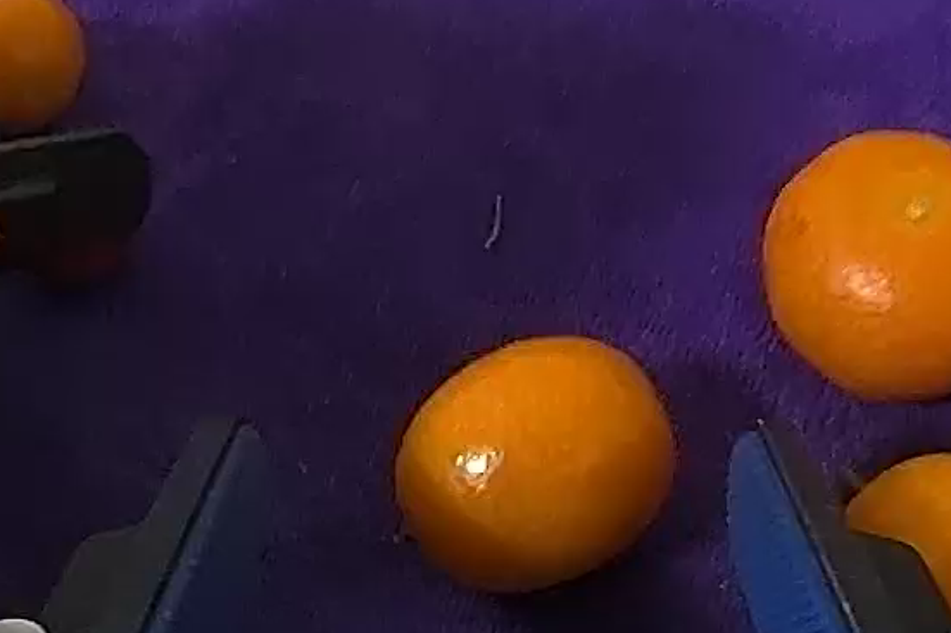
Quick check: width of the small orange fruit at (539, 456)? Give it in mm. A rough figure will do. 36 mm.
Which of the purple towel at (461, 66) and the small orange fruit at (539, 456) is the camera farther from? The purple towel.
